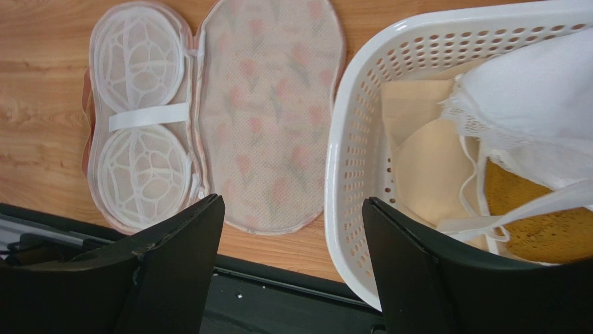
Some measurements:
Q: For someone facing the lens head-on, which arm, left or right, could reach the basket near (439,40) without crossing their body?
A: left
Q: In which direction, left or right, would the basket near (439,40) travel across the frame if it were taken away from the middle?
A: right
